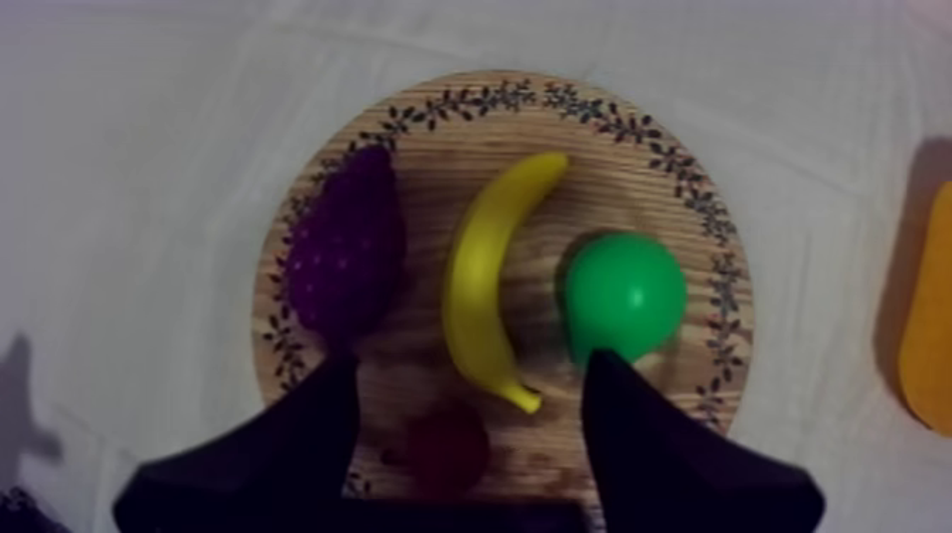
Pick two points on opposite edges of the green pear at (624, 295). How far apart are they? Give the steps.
Actual span ≈ 6.6 cm
Edge pixels: (562, 303), (686, 289)
Span in the image = √((686 - 562)² + (303 - 289)²) = 125 px
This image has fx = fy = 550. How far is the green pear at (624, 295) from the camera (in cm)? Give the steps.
Distance from the camera = focal length × actual span / span in the image = 550 × 6.6 / 125 = 29.0 cm
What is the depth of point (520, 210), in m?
0.30
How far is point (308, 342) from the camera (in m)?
0.32
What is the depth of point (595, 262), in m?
0.27
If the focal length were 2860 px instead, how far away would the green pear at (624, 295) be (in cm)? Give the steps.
Distance from the camera = focal length × actual span / span in the image = 2860 × 6.6 / 125 = 151.0 cm
